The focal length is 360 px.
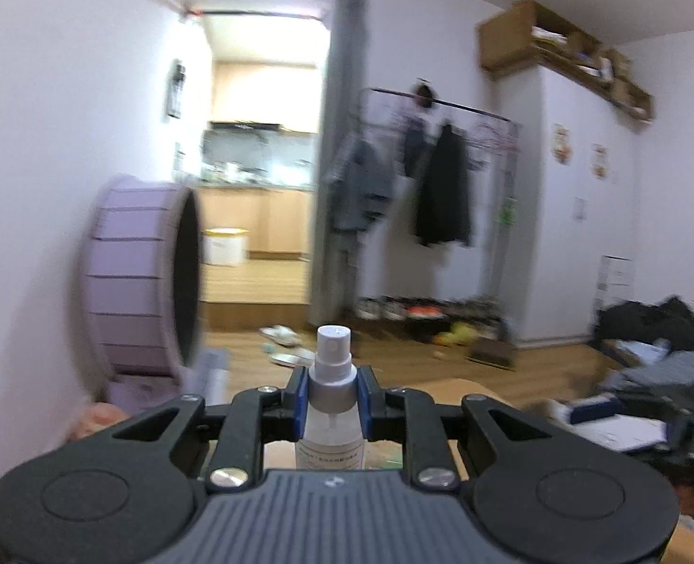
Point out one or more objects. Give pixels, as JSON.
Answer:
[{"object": "clear spray bottle", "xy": [333, 419]}]

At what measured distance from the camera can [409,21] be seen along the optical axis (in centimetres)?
190.9

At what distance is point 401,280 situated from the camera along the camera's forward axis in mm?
2231

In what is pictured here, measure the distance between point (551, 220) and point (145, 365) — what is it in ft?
7.233

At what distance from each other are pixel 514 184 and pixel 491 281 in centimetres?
67.4

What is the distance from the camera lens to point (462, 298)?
231.6 centimetres

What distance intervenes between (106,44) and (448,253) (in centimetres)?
221.2

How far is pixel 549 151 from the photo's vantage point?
1798mm

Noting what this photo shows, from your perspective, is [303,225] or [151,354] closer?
[151,354]

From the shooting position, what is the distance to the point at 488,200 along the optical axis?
7.346ft

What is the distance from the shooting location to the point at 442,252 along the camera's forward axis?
2.260m

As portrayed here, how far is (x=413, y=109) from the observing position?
1902 millimetres

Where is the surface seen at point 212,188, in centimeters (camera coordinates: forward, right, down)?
(330.7, -134.7, -95.1)

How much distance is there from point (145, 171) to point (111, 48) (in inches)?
31.60

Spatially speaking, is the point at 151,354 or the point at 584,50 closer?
the point at 151,354

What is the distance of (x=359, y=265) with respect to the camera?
2157 mm

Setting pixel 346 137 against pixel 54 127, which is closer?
pixel 54 127

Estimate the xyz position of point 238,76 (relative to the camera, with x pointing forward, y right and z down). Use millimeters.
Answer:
(3268, -1157, -2243)
